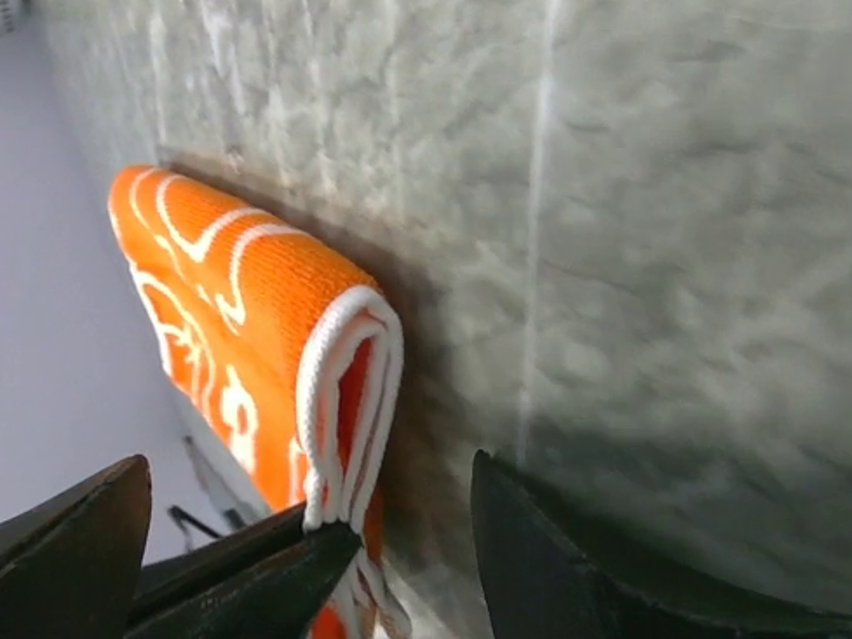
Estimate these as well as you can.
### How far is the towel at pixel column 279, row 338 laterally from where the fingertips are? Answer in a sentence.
To be in line with the towel at pixel column 279, row 338, the fingertips should slide 0.9 centimeters to the left.

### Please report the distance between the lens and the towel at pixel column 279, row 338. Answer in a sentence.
The towel at pixel column 279, row 338 sits 17.2 centimeters from the camera.

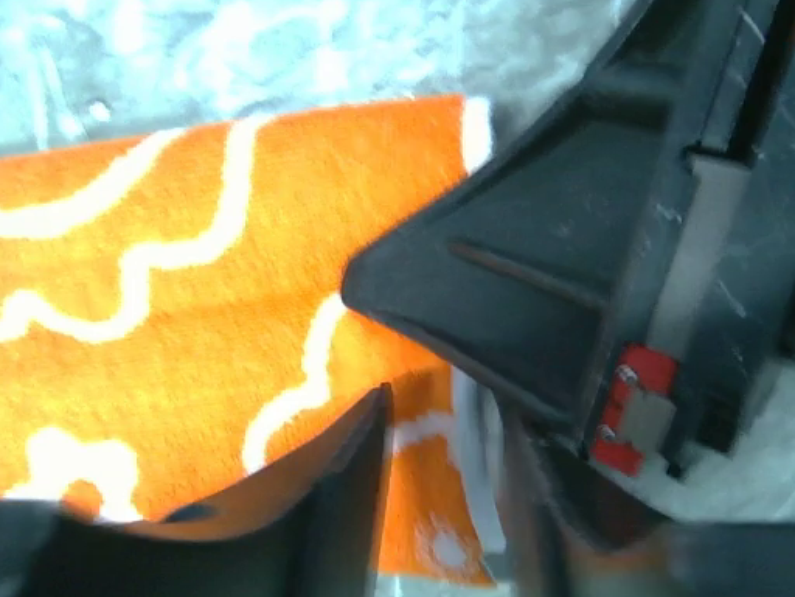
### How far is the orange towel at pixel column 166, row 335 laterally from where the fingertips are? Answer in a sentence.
To be in line with the orange towel at pixel column 166, row 335, the fingertips should slide 7.7 centimeters to the left.

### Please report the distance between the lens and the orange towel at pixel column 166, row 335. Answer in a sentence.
The orange towel at pixel column 166, row 335 sits 16.5 centimeters from the camera.

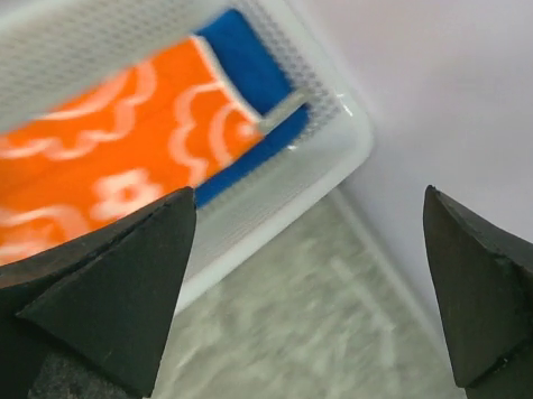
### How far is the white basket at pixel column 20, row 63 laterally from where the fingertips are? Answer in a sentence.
To be in line with the white basket at pixel column 20, row 63, the fingertips should slide 25.4 centimeters to the left.

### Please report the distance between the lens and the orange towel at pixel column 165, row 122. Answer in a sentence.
The orange towel at pixel column 165, row 122 sits 40.9 centimeters from the camera.

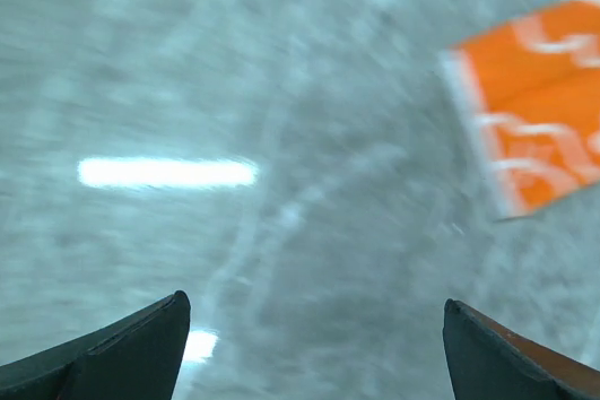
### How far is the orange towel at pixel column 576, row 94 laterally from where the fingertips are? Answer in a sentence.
To be in line with the orange towel at pixel column 576, row 94, the fingertips should slide 17.3 centimeters to the right.

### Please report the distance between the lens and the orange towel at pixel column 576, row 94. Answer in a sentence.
The orange towel at pixel column 576, row 94 sits 30.5 centimeters from the camera.

